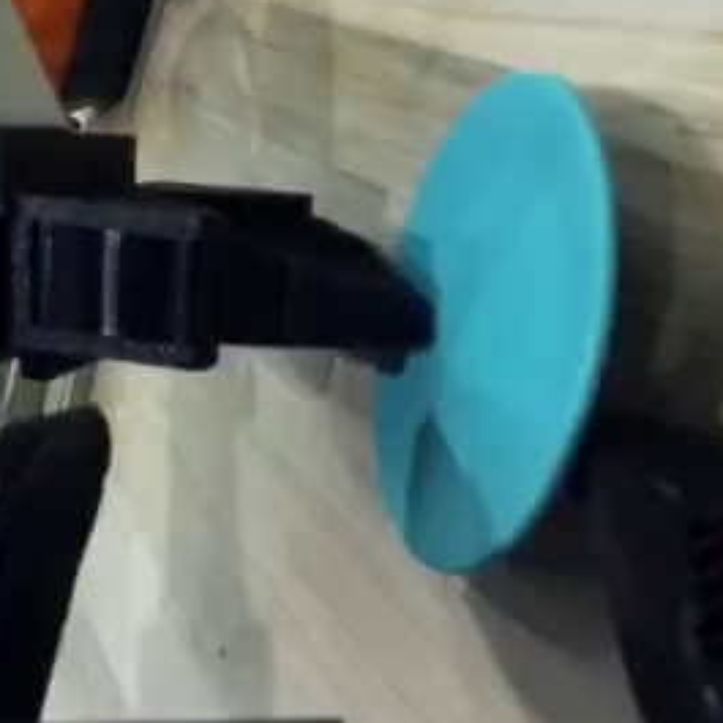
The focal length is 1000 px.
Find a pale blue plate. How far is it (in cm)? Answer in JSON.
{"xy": [508, 235], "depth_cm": 22.4}
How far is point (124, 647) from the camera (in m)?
0.415
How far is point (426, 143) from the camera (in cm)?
28.7
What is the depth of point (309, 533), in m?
0.312
